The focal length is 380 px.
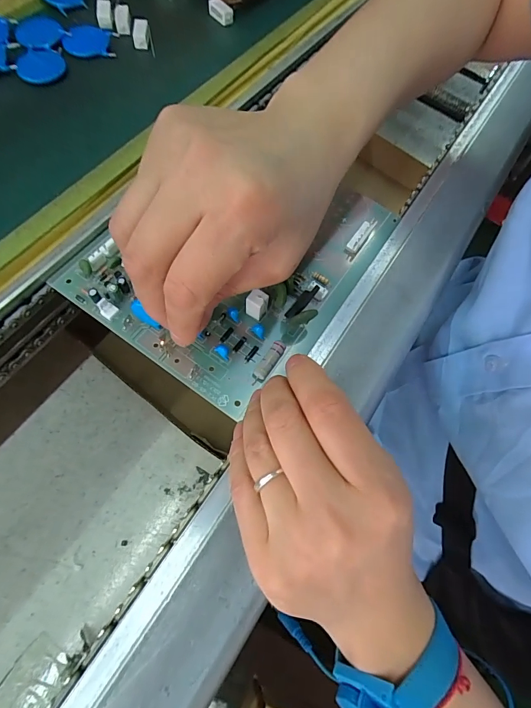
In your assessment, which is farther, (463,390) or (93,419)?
(93,419)

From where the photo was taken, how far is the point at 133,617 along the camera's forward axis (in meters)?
0.16

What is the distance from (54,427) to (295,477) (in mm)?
220

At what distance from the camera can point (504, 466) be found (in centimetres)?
20.2

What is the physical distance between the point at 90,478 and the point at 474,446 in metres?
0.26

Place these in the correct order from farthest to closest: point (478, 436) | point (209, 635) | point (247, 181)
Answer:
point (478, 436), point (209, 635), point (247, 181)

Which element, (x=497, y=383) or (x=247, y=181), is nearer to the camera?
(x=247, y=181)

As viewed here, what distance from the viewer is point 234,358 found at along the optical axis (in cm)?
21.5

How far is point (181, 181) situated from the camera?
13.5 centimetres

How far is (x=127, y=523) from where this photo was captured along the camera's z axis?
269 mm

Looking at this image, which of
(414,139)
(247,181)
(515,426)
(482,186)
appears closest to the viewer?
(247,181)

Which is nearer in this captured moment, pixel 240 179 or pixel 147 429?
pixel 240 179

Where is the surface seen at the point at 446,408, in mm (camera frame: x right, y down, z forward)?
(122, 37, 256)

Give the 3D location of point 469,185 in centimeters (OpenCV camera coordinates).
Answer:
(15.0, -12.4, 27.7)

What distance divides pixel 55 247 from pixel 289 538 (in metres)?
0.20

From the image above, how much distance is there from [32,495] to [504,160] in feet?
1.39

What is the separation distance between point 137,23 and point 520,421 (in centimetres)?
38.7

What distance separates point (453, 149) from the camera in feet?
0.98

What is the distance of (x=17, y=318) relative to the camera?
21.2 cm

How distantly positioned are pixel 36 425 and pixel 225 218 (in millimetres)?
243

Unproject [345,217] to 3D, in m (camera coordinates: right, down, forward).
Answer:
(0.055, -0.095, 0.263)

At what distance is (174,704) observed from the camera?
148 millimetres

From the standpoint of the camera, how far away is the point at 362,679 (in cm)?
16.8
